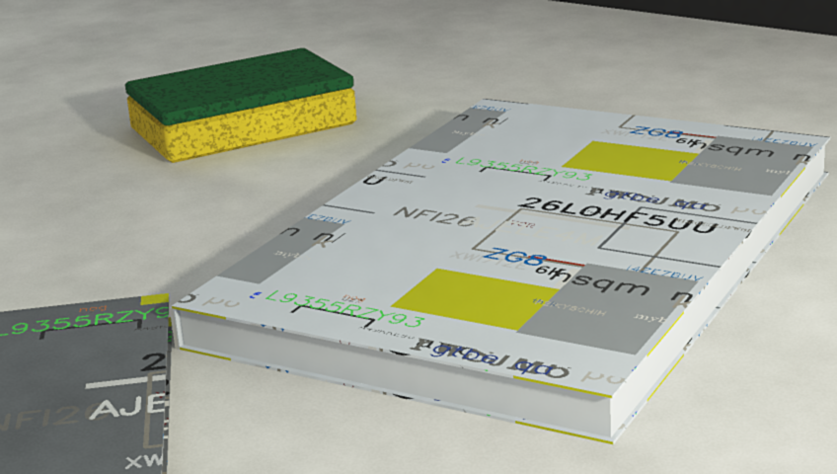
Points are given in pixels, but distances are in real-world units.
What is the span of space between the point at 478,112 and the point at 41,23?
1.226 feet

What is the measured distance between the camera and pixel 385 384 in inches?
18.79

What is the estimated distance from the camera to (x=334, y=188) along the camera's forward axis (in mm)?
645

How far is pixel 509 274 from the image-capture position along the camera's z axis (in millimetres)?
515

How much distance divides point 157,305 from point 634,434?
17.5 cm

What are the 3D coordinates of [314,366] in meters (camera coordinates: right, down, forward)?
(-0.034, 0.042, 0.489)

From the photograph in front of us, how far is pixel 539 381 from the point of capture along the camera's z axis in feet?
1.460

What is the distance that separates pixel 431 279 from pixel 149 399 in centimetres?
10.7

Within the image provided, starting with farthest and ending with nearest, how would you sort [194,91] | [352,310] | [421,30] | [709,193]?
[421,30] → [194,91] → [709,193] → [352,310]

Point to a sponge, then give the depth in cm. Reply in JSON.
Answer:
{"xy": [240, 104], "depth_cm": 68.9}

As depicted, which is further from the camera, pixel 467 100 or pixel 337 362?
pixel 467 100

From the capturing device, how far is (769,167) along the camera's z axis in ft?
1.940

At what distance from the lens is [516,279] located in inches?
20.08

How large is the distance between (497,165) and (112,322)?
6.97 inches

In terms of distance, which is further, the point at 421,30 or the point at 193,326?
the point at 421,30

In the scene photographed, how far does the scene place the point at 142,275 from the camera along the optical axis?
0.573 meters

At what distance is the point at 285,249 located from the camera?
546 millimetres

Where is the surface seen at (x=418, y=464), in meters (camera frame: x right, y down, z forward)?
(0.000, 0.065, 0.437)
